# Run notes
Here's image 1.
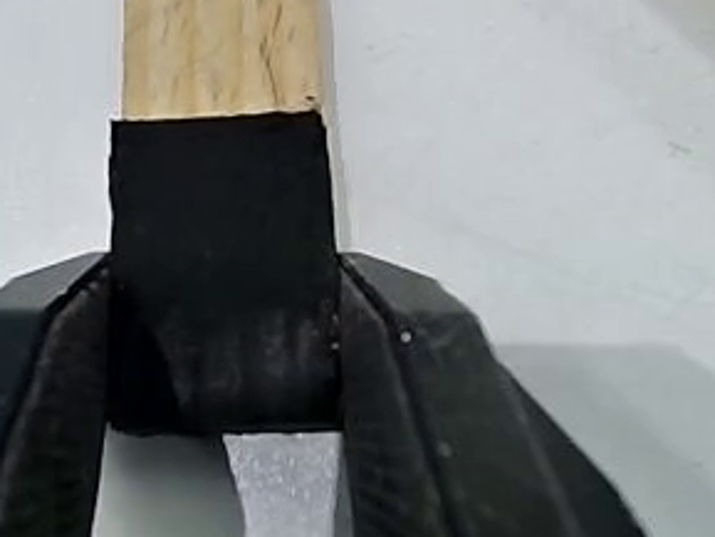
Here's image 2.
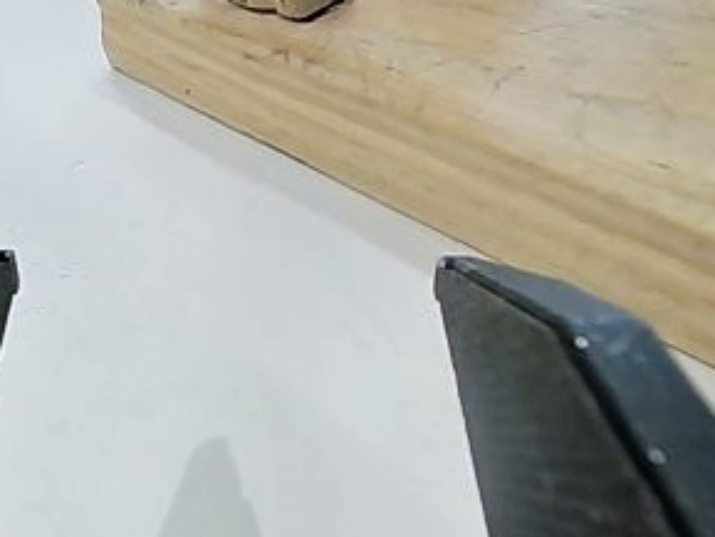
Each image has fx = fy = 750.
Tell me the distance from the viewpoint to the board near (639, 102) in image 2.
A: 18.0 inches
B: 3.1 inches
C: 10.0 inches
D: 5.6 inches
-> D
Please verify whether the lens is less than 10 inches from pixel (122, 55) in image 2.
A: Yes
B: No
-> A
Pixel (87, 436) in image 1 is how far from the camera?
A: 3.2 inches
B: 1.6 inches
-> A
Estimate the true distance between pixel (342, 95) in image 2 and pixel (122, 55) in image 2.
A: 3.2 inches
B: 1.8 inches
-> A
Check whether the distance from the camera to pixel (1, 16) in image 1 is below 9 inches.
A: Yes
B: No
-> A
